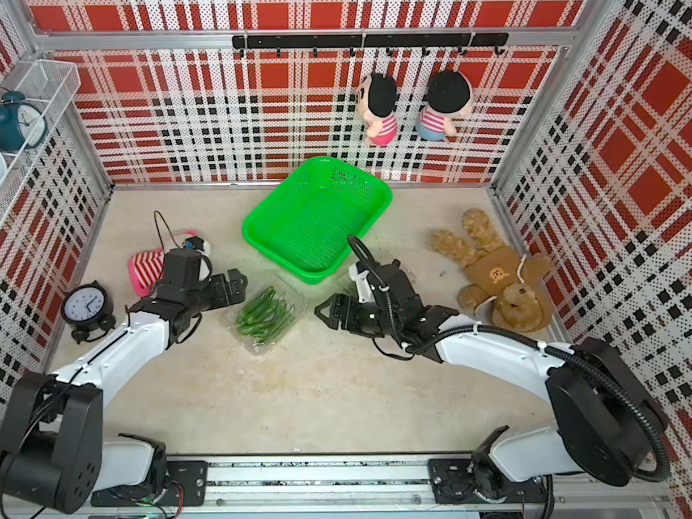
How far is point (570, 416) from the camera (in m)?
0.44
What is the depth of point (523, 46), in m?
0.95
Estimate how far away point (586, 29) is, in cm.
88.1
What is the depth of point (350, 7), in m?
0.88
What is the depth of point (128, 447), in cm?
59.5
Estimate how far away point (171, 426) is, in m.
0.83
